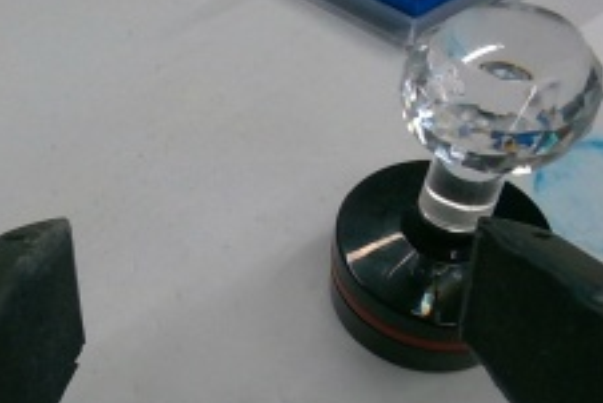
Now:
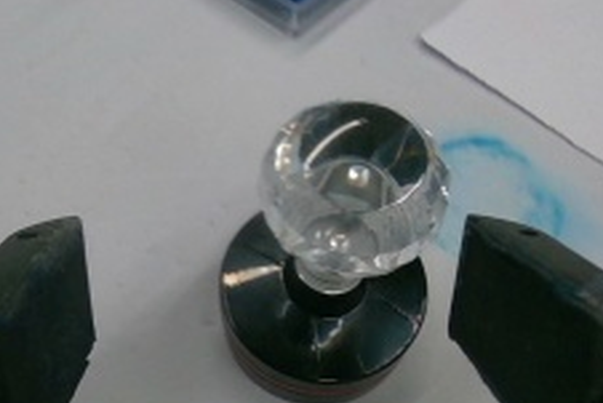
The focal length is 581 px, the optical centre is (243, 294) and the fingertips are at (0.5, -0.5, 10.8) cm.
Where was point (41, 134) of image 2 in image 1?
[162, 119]
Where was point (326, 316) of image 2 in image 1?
[447, 261]
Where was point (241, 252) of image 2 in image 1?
[357, 210]
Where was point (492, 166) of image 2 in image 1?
out of view
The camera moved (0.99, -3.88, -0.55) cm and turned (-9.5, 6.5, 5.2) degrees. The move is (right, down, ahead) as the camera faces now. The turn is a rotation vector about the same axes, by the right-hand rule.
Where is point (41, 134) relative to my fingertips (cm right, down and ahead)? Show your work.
Match in image 1: (162, 119)
Lens distortion: small
With the camera's turn undone = (162, 119) rotated by (9.5, -6.5, -5.2) degrees = (64, 14)
Parallax in y = 14 - 134 = -120 px
Pixels from centre = 14 - 294 = -280 px
Depth = (focal length × move down - pixels from centre × move ahead) / parallax = (581 × (-3.88) - (-280) × (-0.55)) / (-120) = (-2254.28 - 154) / (-120) = -2408.28 / (-120) = 20.1 cm
Right of the camera = (x - centre x) × depth / focal length = (41 - 243) × 20.1 / 581 = -7.0 cm
Down from the camera = (y - centre y) × depth / focal length = (134 - 294) × 20.1 / 581 = -5.5 cm
From the fingertips = (right, down, depth) - fingertips = (-7.0, -5.5, 20.1) - (0.5, -0.5, 10.8) = (-7.5, -5.0, 9.3) cm
Would closing now pinch that exact spot? no
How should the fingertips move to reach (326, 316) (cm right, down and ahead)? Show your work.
Match in image 1: (447, 261)
Lens distortion: small
With the camera's turn undone = (447, 261) rotated by (9.5, -6.5, -5.2) degrees = (372, 150)
Parallax in y = 150 - 316 = -166 px
Pixels from centre = 150 - 294 = -144 px
Depth = (focal length × move down - pixels from centre × move ahead) / parallax = (581 × (-3.88) - (-144) × (-0.55)) / (-166) = (-2254.28 - 79.2) / (-166) = -2333.48 / (-166) = 14.1 cm
Right of the camera = (x - centre x) × depth / focal length = (326 - 243) × 14.1 / 581 = 2.0 cm
Down from the camera = (y - centre y) × depth / focal length = (316 - 294) × 14.1 / 581 = 0.5 cm
From the fingertips = (right, down, depth) - fingertips = (2.0, 0.5, 14.1) - (0.5, -0.5, 10.8) = (1.5, 1.0, 3.3) cm
Would closing now pinch that exact spot? no
